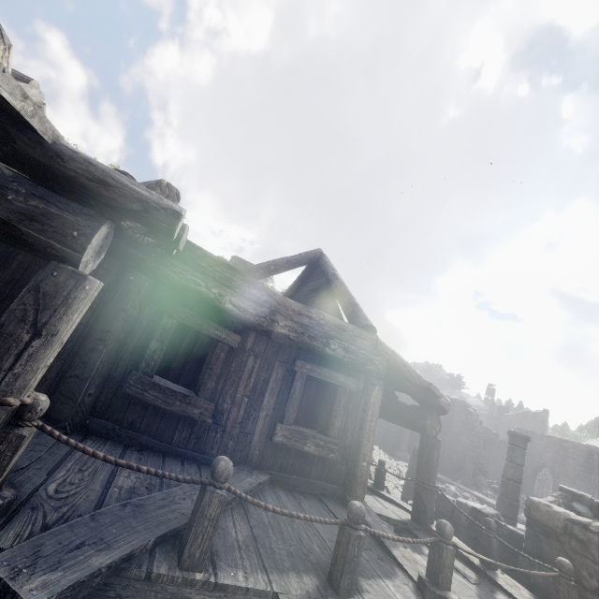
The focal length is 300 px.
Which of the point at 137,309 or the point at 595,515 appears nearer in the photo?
the point at 137,309

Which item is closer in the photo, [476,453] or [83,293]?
[83,293]

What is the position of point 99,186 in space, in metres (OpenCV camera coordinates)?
(-1.61, -0.91, 2.41)

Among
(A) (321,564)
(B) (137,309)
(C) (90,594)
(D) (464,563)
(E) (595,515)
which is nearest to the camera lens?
(C) (90,594)

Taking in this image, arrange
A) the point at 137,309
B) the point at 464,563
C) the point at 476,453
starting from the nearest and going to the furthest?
the point at 137,309
the point at 464,563
the point at 476,453

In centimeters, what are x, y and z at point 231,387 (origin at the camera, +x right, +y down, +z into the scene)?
(-112, 145, 492)

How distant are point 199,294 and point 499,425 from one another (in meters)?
67.7

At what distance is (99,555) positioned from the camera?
204 centimetres

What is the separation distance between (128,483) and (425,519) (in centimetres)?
586

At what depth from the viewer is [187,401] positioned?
453 centimetres

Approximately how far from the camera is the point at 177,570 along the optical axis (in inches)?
90.4

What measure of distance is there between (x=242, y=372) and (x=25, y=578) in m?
3.38

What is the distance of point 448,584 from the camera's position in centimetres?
348

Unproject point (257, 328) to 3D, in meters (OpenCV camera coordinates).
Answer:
(-0.72, 0.51, 5.18)

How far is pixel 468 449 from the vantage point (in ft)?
87.5

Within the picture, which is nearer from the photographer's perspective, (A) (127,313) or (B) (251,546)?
(B) (251,546)

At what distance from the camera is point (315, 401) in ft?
23.5

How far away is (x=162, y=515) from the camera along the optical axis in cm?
273

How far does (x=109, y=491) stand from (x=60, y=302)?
1.93 meters

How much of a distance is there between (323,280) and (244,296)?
191 inches

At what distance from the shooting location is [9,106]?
73.7 inches

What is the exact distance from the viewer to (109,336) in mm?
4191

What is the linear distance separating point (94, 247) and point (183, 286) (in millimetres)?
2249
